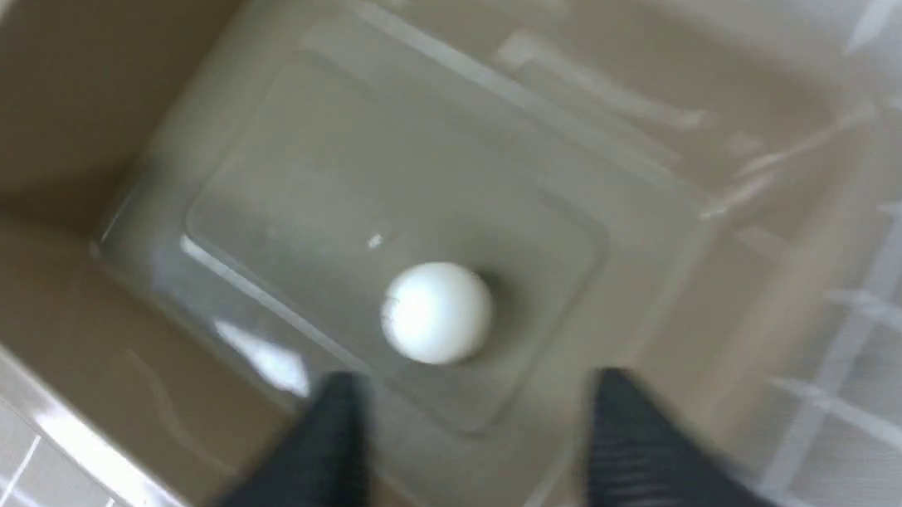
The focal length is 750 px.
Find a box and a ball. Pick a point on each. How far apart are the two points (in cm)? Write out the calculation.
Box: pixel (75, 86), depth: about 33.3 cm
Ball: pixel (436, 312), depth: about 30.1 cm
Offset across the image: about 18.5 cm
Depth offset = 33.3 - 30.1 = 3.2 cm
Distance = sqrt(offset across the image^2 + depth offset^2) = sqrt(18.5^2 + 3.2^2) = 18.8 cm
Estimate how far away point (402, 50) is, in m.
0.37
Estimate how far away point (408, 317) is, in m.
0.30
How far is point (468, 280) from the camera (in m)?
0.31
